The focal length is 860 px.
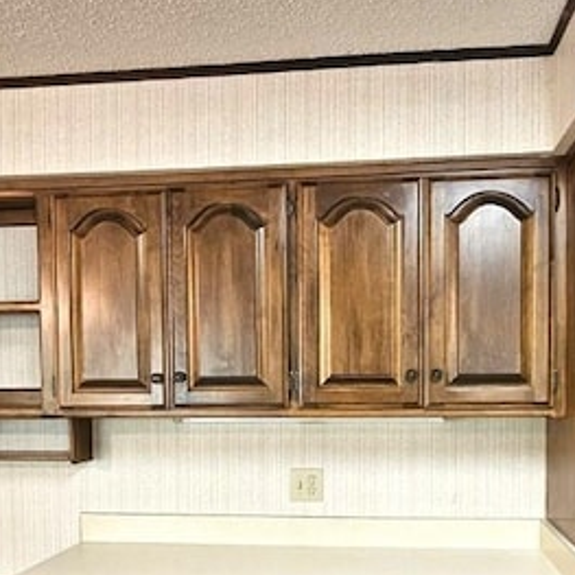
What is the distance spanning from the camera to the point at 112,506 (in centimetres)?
299

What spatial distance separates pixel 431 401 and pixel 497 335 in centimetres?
27

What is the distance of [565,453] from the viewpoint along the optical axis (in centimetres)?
248

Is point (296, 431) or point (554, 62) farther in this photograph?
point (296, 431)

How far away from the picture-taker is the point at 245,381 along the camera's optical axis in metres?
2.62

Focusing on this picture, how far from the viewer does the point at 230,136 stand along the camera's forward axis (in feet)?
8.60

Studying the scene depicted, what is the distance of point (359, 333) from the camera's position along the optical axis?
257 centimetres

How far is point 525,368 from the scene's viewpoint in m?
2.48

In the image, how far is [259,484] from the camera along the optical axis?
2.92 m

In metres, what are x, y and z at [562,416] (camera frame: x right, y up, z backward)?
(0.81, -0.38, -2.45)

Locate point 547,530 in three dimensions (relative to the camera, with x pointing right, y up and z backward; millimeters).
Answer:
(837, -780, -2645)

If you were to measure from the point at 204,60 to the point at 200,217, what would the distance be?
1.47 ft

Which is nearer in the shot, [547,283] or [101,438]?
[547,283]

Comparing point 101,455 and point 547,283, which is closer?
point 547,283

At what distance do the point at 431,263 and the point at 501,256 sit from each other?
20cm

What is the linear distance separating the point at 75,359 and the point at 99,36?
3.13 feet

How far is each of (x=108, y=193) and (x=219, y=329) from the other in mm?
545

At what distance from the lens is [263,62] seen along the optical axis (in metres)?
2.62

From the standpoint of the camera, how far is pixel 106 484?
2999mm

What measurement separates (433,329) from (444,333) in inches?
1.4

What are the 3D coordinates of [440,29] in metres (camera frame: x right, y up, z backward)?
(0.41, 0.68, -2.39)
